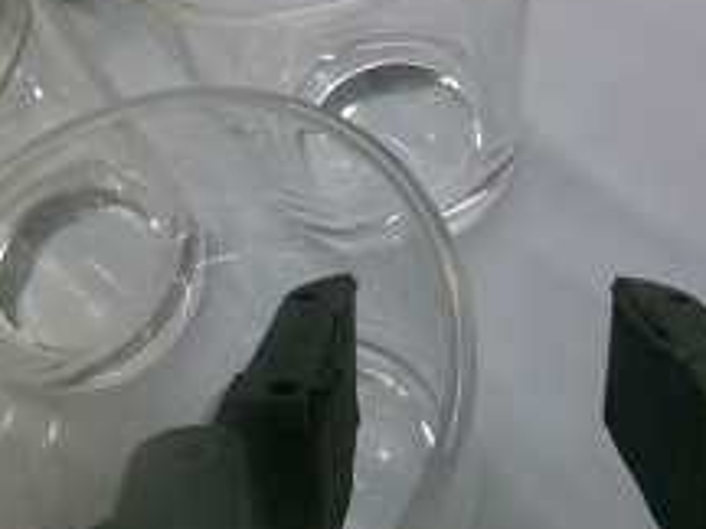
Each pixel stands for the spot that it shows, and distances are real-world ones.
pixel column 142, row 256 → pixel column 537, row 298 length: 0.10 m
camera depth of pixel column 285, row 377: 0.08 m
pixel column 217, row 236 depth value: 0.19 m
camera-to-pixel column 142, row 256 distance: 0.18 m
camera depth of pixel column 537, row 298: 0.16 m
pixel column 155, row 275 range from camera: 0.18 m
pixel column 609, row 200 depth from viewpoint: 0.17 m
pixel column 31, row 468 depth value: 0.17 m
